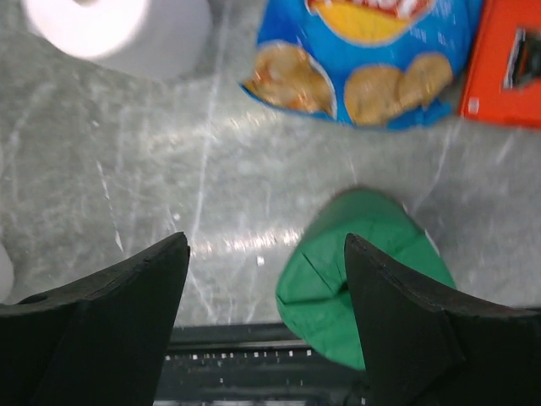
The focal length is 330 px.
Supposing the image were spun a quarter turn twice, would the white roll at pixel x=145, y=38 lie to the left or right of the green roll at pixel x=313, y=293?
1. right 2. left
Answer: 1
If I poke the snack bag at pixel x=357, y=63 on its left side, will it slide toward the centre of the photo?
1. yes 2. no
Answer: 2
If this photo were rotated 180 degrees, which side would the white roll at pixel x=145, y=38 be on, left or right?
1. left 2. right
Answer: 2
To bring the snack bag at pixel x=357, y=63 to the middle of the view, should the viewport pan right or left?
1. right 2. left
Answer: 1
If the picture were mirrored top-to-bottom, would the green roll at pixel x=313, y=293 then sit nearer the bottom edge than the white roll at pixel x=145, y=38?
1. yes 2. no
Answer: 2
